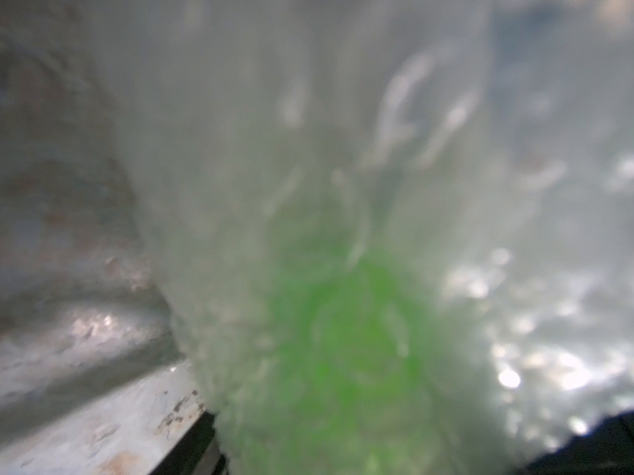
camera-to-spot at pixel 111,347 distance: 3.1 inches
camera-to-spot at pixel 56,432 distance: 3.1 inches
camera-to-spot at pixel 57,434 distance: 3.1 inches
